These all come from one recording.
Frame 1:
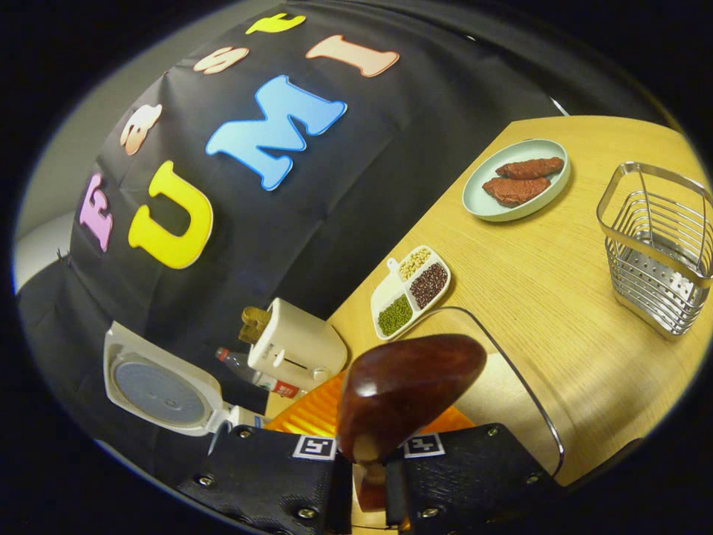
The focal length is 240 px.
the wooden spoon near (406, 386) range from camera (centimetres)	4.7
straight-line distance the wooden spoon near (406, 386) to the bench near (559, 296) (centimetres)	22.0
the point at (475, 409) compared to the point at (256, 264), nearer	point at (475, 409)
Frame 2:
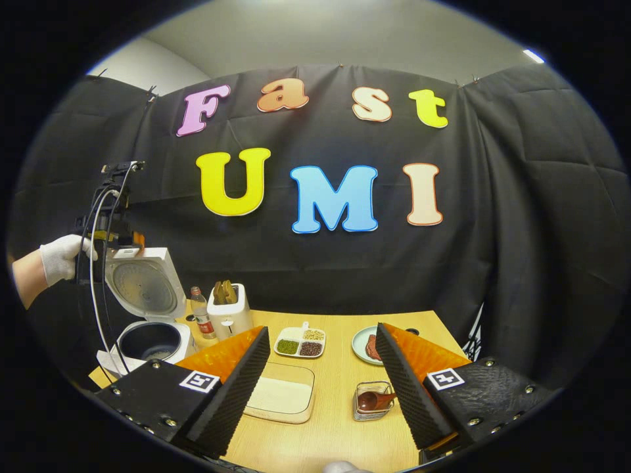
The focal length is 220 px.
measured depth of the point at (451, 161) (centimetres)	76.1
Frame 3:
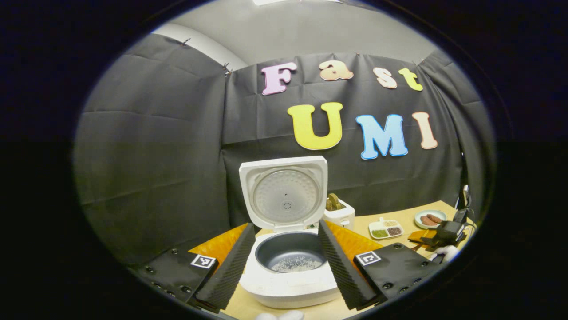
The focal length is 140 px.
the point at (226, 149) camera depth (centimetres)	101.4
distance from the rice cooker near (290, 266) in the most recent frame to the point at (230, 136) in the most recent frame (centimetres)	99.8
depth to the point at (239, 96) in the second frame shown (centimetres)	71.7
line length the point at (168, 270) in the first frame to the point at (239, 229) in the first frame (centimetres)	31.1
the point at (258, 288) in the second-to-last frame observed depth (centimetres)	87.9
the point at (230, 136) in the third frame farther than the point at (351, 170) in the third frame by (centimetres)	18.3
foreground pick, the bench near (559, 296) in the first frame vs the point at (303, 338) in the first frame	bench near (559, 296) in the first frame
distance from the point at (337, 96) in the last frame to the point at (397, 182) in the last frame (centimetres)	79.7
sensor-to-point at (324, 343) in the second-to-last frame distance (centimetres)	59.0
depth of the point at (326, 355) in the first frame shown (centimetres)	36.8
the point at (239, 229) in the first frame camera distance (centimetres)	60.0
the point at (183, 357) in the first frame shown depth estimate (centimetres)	70.6
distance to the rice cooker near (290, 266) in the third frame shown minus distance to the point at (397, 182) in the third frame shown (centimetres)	-37.6
